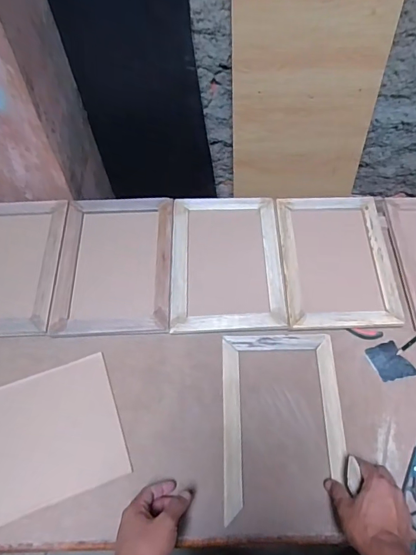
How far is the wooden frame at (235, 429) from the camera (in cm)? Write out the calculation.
Opposite edges: (225, 335), (226, 527)
Physical size ≈ 30.9 cm
Size in the image = √((226 - 225)² + (527 - 335)²) = 192 px
Focal length ≈ 430 px
Distance from the camera = focal length · physical size / size in the image = 430 · 30.9 / 192 = 69.2 cm
